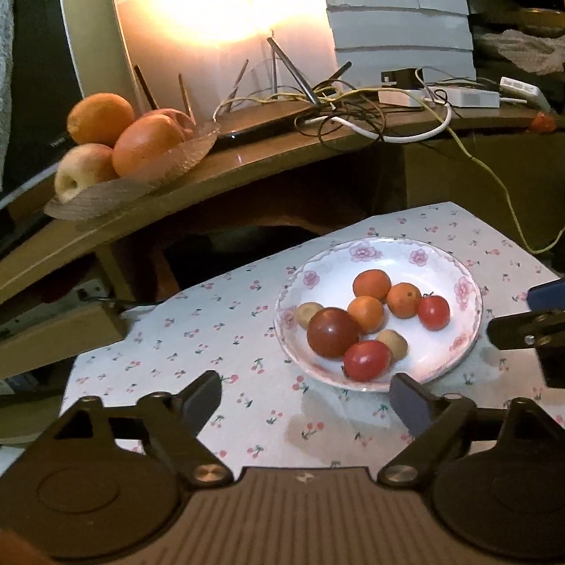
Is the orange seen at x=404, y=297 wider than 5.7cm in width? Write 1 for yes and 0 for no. 0
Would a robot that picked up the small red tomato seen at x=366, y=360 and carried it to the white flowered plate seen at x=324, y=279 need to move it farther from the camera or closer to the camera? farther
